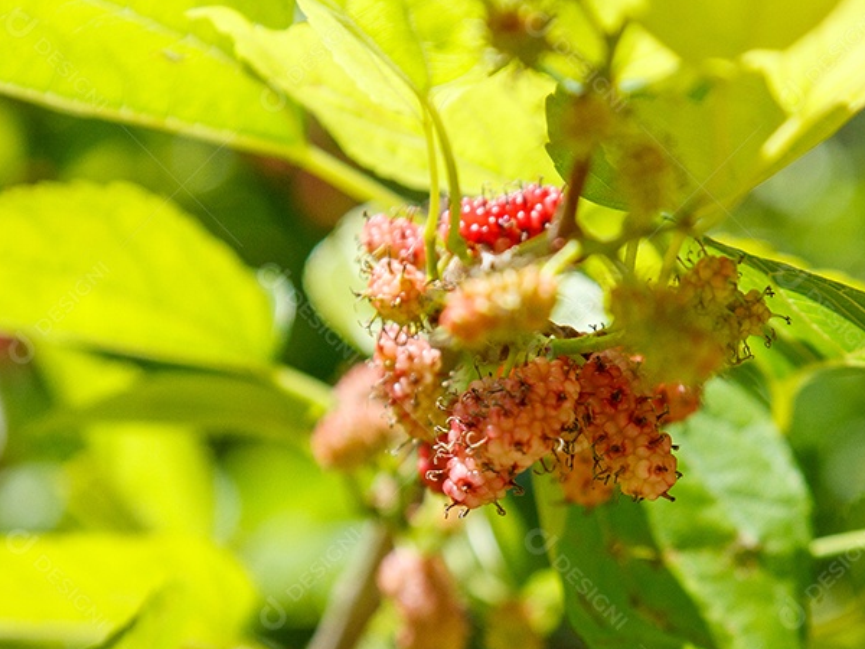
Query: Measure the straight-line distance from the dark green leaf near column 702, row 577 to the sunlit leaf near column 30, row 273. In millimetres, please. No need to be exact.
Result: about 115 mm
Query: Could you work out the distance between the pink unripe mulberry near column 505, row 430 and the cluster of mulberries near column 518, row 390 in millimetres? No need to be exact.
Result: about 5 mm
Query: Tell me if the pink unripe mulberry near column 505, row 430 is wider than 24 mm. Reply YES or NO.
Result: NO
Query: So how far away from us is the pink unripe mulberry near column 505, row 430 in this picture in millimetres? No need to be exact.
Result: about 203 mm
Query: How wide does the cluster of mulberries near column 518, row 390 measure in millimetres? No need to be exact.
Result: about 44 mm
